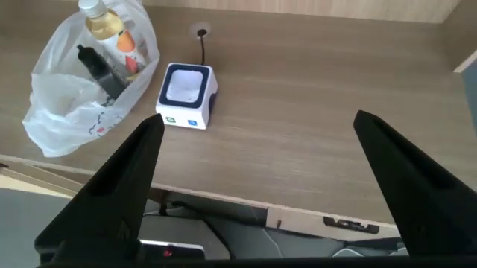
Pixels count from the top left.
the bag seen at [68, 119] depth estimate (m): 0.418
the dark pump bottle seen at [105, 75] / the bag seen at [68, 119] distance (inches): 4.0
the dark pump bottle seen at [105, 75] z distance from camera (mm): 452
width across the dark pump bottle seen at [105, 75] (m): 0.036
